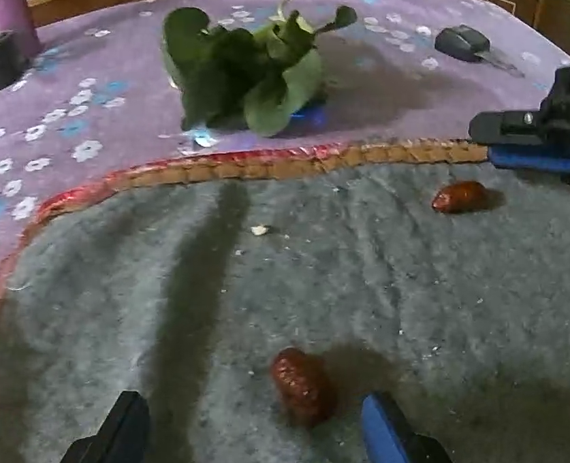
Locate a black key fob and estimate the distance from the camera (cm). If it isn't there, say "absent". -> 460,45, 37.2cm
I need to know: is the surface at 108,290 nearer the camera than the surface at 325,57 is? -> Yep
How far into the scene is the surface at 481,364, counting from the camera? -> Approx. 15.3cm
